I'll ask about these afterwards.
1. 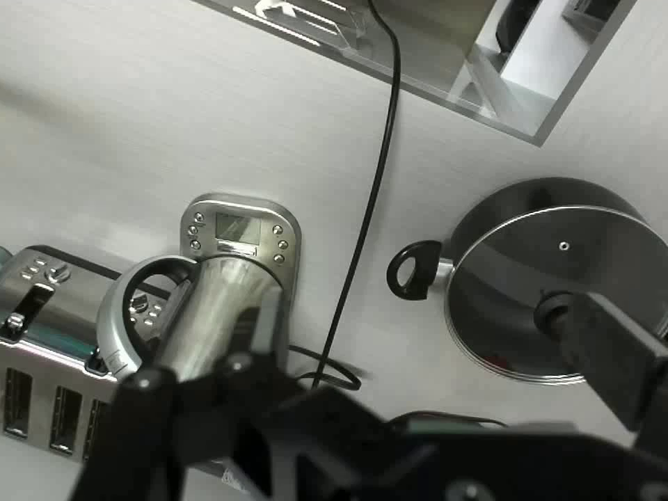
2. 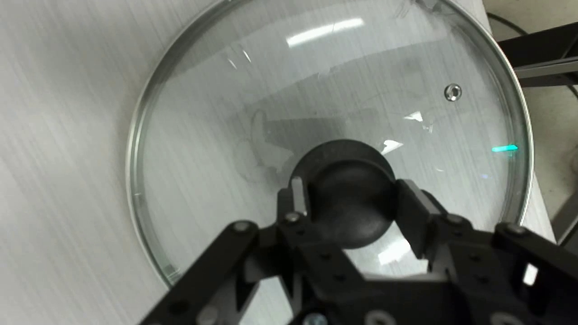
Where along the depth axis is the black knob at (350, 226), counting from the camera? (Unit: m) About 0.156 m.
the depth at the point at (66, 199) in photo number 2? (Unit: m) That's 0.214 m.
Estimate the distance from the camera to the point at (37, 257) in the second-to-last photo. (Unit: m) The depth is 0.729 m.
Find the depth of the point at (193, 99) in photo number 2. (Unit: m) About 0.208 m from the camera.
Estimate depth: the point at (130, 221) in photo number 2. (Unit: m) It's 0.218 m away.
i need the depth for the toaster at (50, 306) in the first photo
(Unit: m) About 0.676 m.
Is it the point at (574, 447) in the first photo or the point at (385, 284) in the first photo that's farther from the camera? The point at (385, 284) in the first photo lies farther out.
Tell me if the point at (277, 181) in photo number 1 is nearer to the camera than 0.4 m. No.
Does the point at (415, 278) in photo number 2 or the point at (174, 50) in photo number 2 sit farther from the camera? The farther one is the point at (174, 50) in photo number 2.
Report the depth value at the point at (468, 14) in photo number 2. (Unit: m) Close to 0.193 m.
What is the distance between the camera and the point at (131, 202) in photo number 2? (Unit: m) 0.209 m or so.
